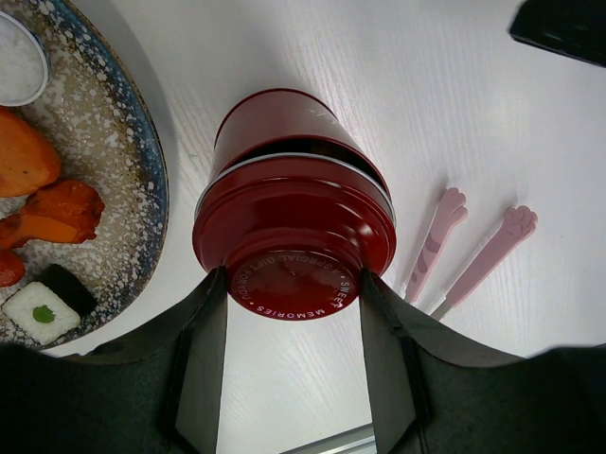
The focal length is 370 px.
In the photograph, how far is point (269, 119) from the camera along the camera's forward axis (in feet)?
0.566

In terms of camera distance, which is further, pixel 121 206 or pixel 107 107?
pixel 121 206

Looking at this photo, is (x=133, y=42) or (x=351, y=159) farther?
(x=133, y=42)

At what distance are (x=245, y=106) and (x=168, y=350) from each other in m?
0.168

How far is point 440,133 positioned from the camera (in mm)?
247

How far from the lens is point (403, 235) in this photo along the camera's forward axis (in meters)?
0.286

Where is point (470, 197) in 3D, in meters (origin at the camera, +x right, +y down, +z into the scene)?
(0.124, -0.025, 0.276)

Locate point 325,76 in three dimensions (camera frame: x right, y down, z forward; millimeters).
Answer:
(12, -92, 220)

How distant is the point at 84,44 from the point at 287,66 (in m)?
0.105

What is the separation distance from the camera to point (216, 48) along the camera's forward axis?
0.205 m

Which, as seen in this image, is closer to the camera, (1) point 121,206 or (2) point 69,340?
(1) point 121,206

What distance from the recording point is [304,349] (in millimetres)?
337

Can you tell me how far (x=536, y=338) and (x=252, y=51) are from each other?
0.378 meters

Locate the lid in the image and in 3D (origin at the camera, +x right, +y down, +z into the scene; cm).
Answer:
[294, 227], at (-0.4, -0.1, 12.9)

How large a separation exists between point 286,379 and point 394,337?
0.955 feet

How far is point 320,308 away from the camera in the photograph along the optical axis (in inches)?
6.04

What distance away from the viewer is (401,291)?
0.315 meters

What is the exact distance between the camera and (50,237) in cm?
21.3
